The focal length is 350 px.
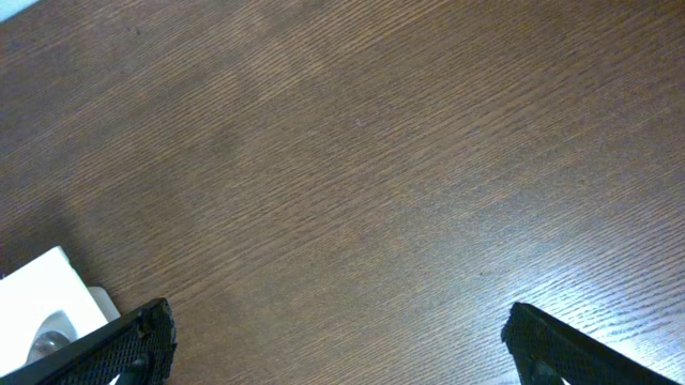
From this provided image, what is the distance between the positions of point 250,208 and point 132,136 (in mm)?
102

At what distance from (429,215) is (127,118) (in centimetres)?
22.9

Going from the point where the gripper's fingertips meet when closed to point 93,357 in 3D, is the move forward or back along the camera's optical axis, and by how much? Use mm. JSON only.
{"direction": "back", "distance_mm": 30}

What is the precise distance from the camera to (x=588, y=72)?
9.51 inches

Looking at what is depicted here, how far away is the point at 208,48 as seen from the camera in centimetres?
25.0

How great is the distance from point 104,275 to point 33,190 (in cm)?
8.2

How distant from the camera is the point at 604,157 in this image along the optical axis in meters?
0.242

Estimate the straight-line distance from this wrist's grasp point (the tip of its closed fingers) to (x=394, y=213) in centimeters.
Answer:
15.7

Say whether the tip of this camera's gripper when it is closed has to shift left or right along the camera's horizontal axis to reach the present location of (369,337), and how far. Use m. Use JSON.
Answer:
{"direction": "right", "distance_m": 0.022}

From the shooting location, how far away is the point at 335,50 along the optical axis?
24.7cm

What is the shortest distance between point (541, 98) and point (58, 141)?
0.350 meters

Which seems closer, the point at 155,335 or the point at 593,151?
the point at 155,335

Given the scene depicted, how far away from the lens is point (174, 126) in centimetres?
25.1

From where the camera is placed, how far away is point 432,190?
245 mm

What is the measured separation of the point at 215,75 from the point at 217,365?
21.0 cm

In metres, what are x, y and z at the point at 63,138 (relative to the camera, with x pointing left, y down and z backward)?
(0.203, -0.039, -0.253)

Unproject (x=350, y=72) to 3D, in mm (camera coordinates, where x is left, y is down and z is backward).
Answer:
(-8, -85, -247)

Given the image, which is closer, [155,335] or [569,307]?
[155,335]

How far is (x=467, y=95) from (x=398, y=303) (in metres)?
0.155

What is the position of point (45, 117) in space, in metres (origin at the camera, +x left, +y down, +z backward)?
(0.217, -0.055, -0.253)

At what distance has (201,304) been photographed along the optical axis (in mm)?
250

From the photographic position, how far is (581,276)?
0.242 metres

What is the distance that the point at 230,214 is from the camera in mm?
250

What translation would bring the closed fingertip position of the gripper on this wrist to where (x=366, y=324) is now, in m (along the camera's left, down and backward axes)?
(-0.020, 0.060, -0.152)

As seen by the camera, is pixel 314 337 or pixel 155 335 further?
pixel 314 337
